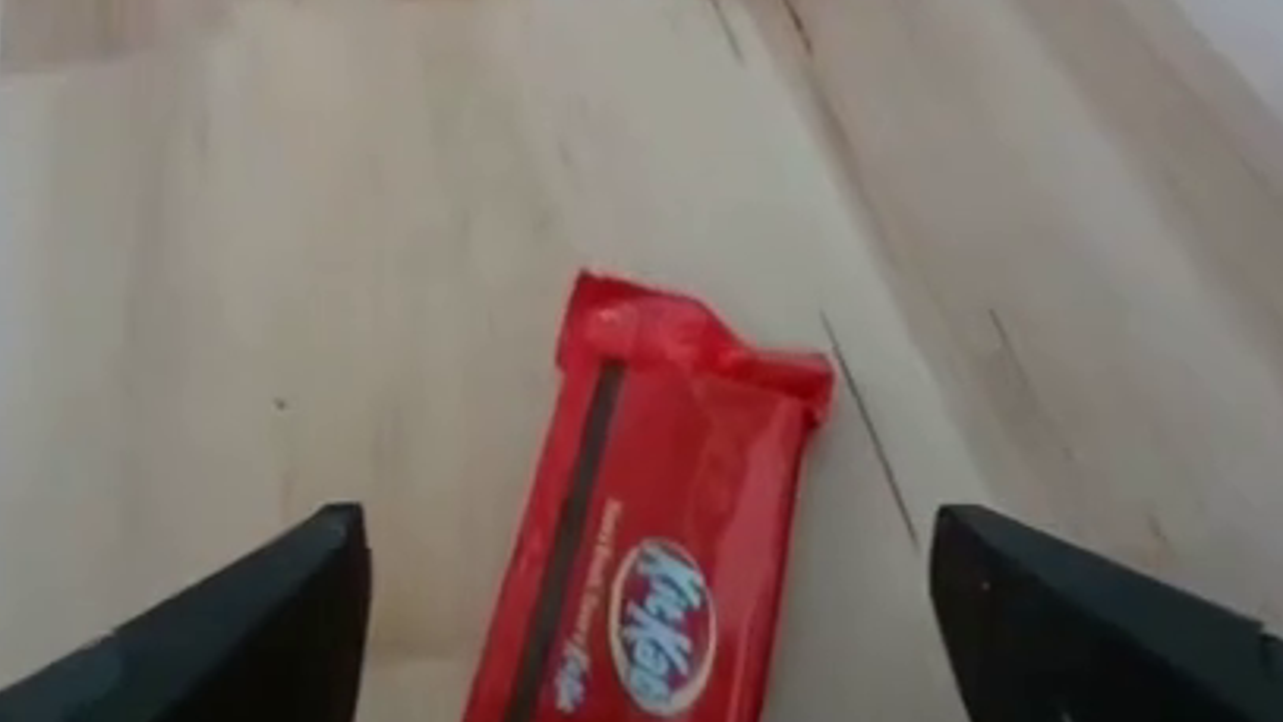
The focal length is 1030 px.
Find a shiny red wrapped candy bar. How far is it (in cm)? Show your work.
Position in the image: (635, 616)
Edges: (498, 597), (765, 671)
Span in the image = sqrt((765 - 498)**2 + (671 - 597)**2) = 277 px
True span ~ 3.1 cm
Depth = focal length * true span / span in the image = 1030 * 3.1 / 277 = 11.5 cm
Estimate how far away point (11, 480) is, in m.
0.14
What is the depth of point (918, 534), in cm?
12.9
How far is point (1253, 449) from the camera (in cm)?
13.2
